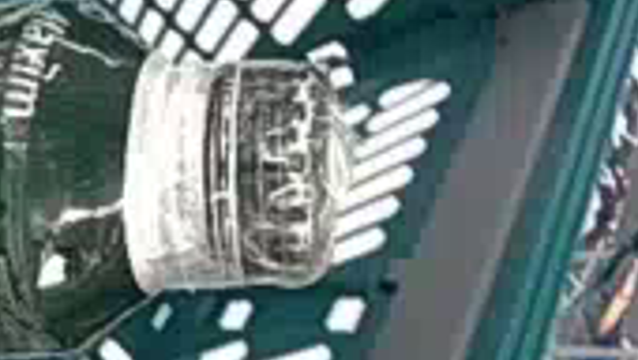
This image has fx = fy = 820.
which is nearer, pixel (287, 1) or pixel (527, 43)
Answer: The closer one is pixel (527, 43).
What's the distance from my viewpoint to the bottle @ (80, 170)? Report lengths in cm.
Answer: Close to 13.5 cm.
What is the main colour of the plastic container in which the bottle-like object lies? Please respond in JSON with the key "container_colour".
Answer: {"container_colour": "dark green"}
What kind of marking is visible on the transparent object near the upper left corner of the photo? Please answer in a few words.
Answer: Pale printed lettering
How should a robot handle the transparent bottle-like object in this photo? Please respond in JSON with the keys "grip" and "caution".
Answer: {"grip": "Hold it firmly but gently around a rigid part, without squeezing hard", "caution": "Its clear, shiny surface may be slippery and difficult for depth sensors to detect"}
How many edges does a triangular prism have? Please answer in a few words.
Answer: Nine edges
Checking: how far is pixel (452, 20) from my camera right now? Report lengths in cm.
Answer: 31.1 cm.
